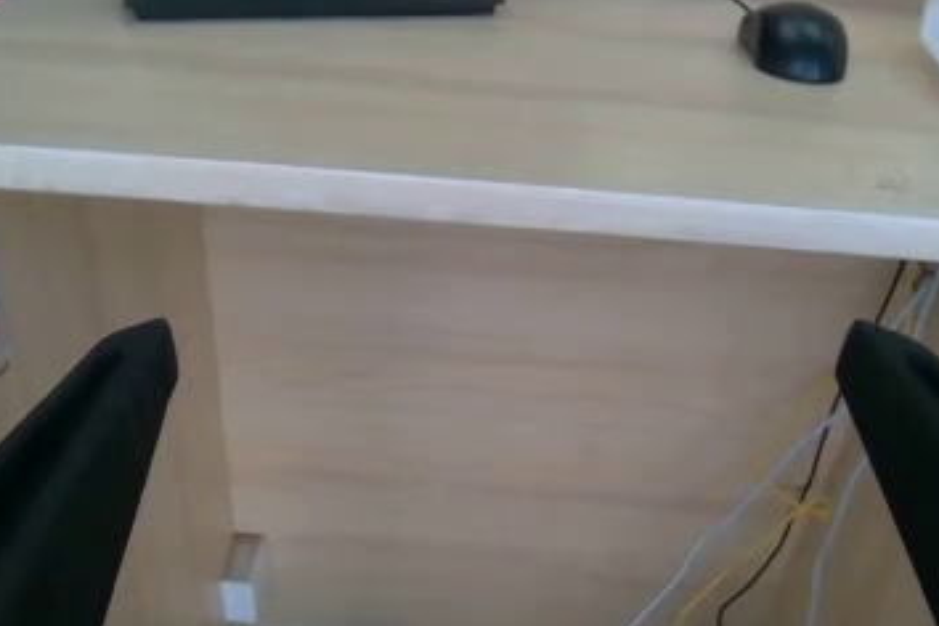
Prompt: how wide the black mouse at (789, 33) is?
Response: Side to side, the width of the black mouse at (789, 33) is about 0.056 m.

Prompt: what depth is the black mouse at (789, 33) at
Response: The estimated depth of the black mouse at (789, 33) from the camera is 0.471 m.

